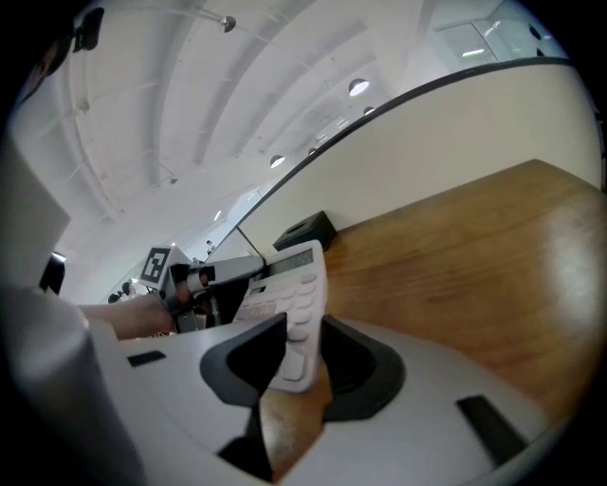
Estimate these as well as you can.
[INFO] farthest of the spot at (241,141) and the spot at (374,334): the spot at (241,141)
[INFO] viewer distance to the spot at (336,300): 26.4 cm
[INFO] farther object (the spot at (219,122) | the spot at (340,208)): the spot at (219,122)
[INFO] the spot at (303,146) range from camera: 519.0 cm
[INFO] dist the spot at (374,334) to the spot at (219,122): 445.9 cm
